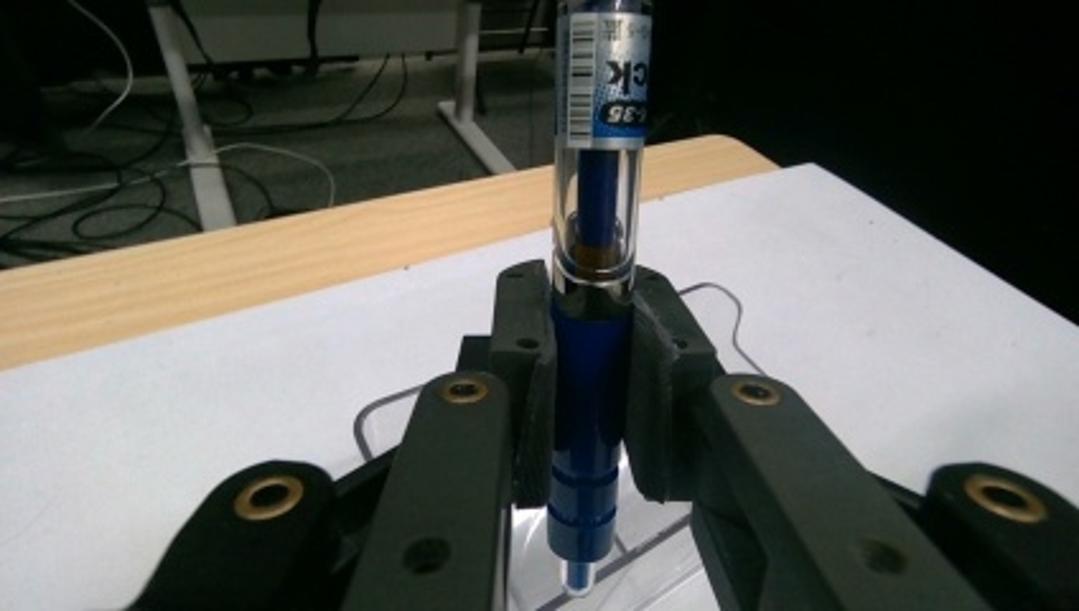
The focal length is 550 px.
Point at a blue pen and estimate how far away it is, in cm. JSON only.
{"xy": [604, 29], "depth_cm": 8.3}
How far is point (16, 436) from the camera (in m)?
0.218
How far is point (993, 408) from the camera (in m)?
0.313
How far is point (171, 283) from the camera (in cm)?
31.1
